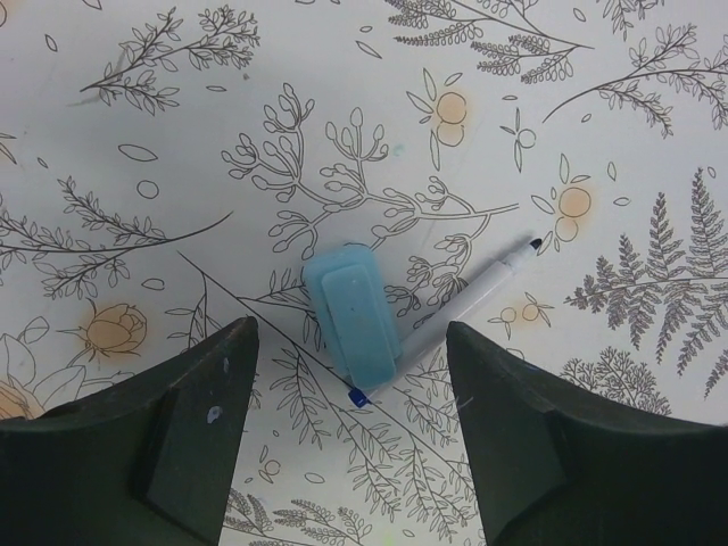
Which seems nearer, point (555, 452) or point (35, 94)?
point (555, 452)

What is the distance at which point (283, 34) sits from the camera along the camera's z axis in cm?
13.7

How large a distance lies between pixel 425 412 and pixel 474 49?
12.9cm

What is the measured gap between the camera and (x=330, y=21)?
0.454 ft

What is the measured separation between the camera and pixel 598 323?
0.568ft

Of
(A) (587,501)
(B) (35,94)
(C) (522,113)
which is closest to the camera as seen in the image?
(A) (587,501)

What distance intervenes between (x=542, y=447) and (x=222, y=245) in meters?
0.11

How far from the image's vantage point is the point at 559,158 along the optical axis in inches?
6.22

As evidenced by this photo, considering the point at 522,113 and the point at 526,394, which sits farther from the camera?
the point at 522,113

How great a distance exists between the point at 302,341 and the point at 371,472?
0.06m

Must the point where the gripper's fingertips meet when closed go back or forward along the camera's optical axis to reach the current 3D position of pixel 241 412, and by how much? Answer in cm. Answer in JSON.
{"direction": "back", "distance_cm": 1.9}

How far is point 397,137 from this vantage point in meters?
0.15

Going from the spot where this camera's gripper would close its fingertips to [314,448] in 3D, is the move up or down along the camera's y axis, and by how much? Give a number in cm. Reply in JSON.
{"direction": "down", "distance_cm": 4.6}

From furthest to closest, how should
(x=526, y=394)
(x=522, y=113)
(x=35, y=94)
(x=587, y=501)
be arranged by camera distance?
(x=522, y=113) > (x=35, y=94) > (x=526, y=394) > (x=587, y=501)

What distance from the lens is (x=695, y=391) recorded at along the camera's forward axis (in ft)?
0.61

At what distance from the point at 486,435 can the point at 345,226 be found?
0.08 metres

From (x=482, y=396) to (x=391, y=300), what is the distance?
2.33 inches

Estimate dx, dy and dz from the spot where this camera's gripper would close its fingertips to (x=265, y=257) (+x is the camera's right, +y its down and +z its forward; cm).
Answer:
(-2.9, -2.4, 0.0)

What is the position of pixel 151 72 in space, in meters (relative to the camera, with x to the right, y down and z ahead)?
(-0.062, -0.062, 0.134)

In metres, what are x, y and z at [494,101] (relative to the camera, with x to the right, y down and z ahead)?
(0.047, -0.060, 0.151)

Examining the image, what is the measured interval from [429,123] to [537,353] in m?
0.10

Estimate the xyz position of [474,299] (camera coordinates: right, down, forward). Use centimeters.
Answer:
(4.3, 0.8, 15.9)

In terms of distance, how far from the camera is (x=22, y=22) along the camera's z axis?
0.13m

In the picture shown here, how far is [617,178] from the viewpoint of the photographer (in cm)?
16.3

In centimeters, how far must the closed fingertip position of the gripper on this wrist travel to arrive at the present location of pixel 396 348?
1.7

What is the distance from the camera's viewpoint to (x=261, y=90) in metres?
0.14

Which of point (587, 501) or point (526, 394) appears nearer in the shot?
point (587, 501)
